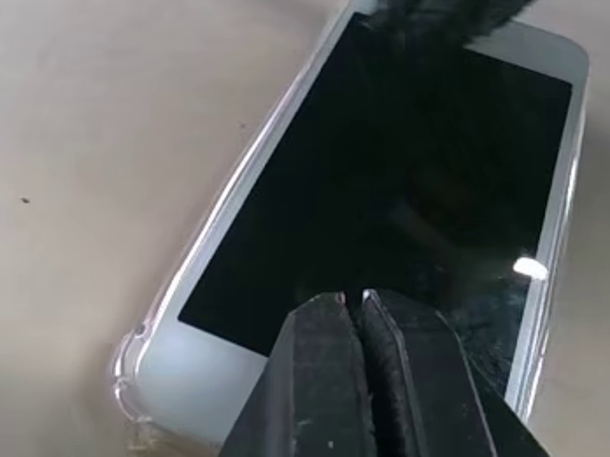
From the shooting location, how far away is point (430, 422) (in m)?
0.062

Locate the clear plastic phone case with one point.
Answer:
(132, 386)

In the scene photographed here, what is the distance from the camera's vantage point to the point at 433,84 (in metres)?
0.150

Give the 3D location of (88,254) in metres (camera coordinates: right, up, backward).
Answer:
(-0.037, -0.005, -0.116)

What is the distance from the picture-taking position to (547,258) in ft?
0.422

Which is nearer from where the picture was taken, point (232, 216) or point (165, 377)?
point (165, 377)

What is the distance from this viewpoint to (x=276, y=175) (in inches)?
5.18

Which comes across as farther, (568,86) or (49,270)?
(568,86)

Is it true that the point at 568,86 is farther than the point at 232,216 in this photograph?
Yes

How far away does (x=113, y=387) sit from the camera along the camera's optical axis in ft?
0.332

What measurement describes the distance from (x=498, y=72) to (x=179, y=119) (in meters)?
0.070

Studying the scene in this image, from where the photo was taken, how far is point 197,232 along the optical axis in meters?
0.122

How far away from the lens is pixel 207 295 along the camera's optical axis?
0.367ft

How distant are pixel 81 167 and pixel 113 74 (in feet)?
0.089

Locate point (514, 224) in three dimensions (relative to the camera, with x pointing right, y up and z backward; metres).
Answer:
(0.039, 0.000, -0.132)

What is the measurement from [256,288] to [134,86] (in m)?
0.057

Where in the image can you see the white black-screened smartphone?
[390, 202]

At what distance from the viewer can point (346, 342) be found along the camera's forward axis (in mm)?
80

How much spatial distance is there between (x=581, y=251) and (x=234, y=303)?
0.223 ft
